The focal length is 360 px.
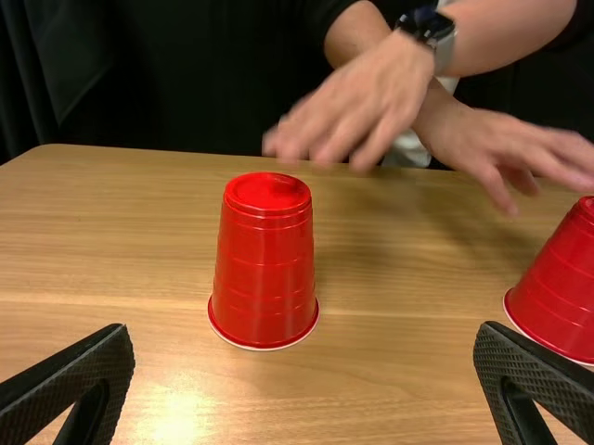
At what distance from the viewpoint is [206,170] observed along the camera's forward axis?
1.788ft

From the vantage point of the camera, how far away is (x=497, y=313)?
1.084 ft

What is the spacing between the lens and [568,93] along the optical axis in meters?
0.612

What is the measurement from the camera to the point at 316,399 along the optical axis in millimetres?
245

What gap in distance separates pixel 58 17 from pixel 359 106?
0.574 m

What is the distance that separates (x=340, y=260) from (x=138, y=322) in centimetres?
19.9

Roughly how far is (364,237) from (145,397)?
27.4cm

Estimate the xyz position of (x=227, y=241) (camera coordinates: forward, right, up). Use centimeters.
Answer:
(25.1, -5.0, -1.4)

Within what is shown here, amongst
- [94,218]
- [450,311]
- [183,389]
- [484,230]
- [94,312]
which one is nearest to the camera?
[183,389]

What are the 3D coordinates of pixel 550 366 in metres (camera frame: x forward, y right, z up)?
(0.064, 0.045, -0.026)

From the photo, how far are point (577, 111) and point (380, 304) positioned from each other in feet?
1.888

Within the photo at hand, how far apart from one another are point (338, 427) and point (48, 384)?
0.684 ft

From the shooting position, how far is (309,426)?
0.746ft

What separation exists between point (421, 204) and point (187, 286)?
338 millimetres

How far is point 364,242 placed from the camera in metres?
0.415

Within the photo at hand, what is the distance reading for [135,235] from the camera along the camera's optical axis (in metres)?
0.389

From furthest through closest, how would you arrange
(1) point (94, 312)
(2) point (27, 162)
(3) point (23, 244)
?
(2) point (27, 162) > (3) point (23, 244) > (1) point (94, 312)

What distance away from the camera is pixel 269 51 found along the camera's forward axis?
0.603 meters

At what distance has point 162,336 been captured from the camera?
0.278m

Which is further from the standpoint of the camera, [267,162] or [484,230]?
[267,162]

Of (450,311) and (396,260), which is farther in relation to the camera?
(396,260)

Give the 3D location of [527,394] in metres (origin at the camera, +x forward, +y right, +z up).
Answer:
(0.065, 0.041, -0.031)
